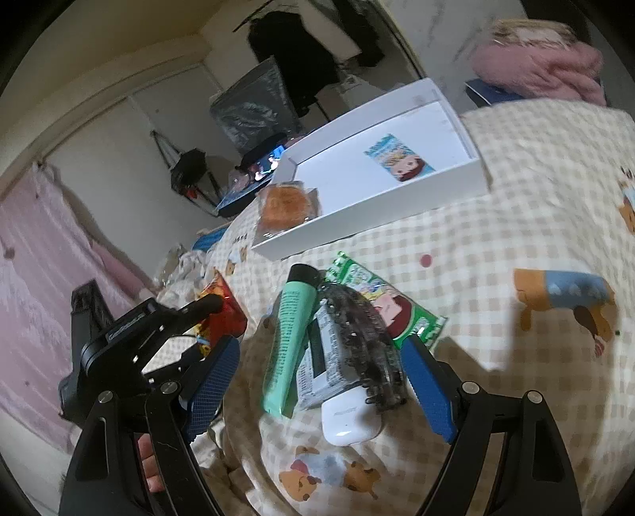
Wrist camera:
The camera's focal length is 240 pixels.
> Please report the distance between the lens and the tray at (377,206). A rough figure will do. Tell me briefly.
Estimated at 8 in.
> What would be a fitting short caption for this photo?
Robot gripper over a cluttered bed
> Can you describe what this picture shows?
A black gripper with blue pads reaches over a checked bedspread where a tube, snack packets and other small items lie near an open box.
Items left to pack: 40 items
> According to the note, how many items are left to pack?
There are 40 items left to pack.
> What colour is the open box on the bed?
White
